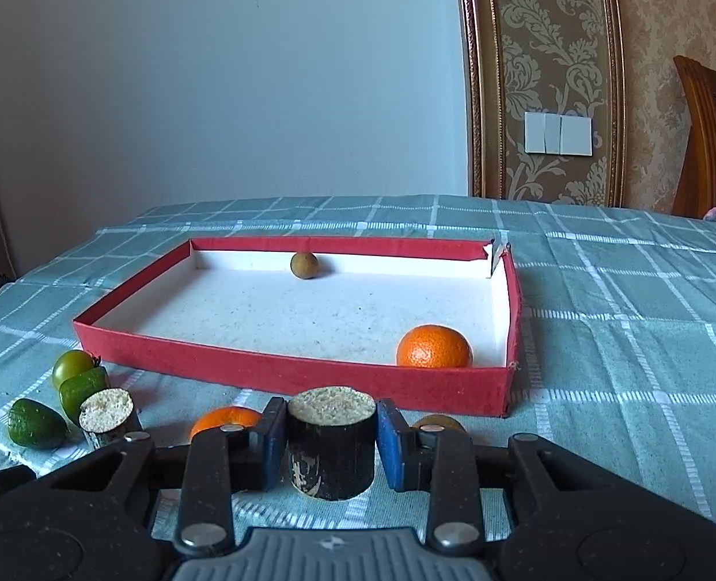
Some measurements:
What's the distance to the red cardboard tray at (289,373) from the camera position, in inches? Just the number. 9.4
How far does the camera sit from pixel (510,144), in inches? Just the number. 32.8
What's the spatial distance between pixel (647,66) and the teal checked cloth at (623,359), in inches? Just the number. 39.1
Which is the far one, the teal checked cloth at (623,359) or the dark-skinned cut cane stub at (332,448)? teal checked cloth
